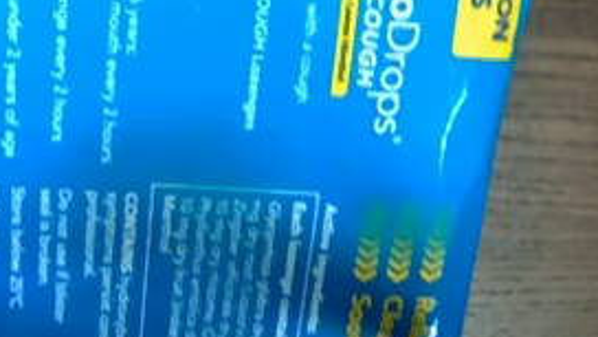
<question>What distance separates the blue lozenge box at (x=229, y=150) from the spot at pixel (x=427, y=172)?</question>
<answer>About 0.029 meters apart.</answer>
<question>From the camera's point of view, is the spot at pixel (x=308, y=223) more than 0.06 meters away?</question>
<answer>yes</answer>
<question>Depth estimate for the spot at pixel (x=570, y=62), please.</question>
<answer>Estimated at 0.146 meters.</answer>
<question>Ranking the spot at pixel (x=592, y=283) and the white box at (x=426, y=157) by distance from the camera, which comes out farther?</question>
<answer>I can't see the white box here.</answer>
